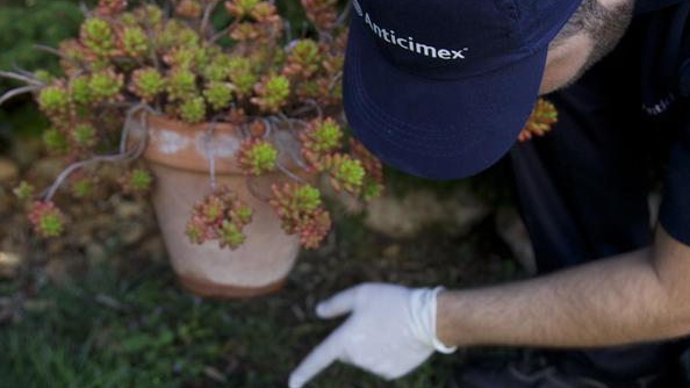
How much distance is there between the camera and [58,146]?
183cm

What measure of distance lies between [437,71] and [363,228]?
1.33 meters

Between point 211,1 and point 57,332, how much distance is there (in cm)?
102

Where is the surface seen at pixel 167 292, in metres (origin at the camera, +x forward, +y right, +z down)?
(2.52, -0.45, 0.25)

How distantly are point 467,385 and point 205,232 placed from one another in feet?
2.82

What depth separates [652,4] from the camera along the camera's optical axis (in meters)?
1.55

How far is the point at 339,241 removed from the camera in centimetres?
273

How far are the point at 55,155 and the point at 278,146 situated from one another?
1.34m

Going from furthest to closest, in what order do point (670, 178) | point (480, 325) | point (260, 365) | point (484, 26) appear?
point (260, 365) → point (480, 325) → point (670, 178) → point (484, 26)

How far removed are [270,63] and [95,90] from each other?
0.31 meters

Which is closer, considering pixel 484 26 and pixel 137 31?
pixel 484 26

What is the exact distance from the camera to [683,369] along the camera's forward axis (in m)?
2.26

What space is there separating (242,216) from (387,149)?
28 cm

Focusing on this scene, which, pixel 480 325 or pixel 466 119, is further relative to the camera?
pixel 480 325

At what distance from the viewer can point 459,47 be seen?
1.35 m

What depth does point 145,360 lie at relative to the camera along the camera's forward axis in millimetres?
2301

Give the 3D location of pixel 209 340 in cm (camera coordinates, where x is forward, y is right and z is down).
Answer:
(240, -33, 35)

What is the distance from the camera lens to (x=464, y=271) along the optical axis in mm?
2688

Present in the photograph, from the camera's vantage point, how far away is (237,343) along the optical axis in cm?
240

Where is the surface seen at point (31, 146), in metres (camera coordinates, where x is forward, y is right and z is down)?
(2.88, -0.90, -0.14)

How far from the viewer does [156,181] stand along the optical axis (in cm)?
184

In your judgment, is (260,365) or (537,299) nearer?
(537,299)

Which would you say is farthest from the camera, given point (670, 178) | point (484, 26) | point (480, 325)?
point (480, 325)
